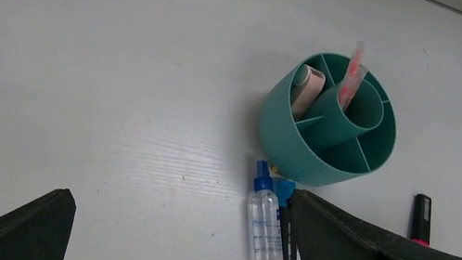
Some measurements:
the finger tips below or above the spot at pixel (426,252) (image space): Above
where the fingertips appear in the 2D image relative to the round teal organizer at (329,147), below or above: Below
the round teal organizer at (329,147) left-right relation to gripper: Right
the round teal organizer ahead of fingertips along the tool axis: 8 inches
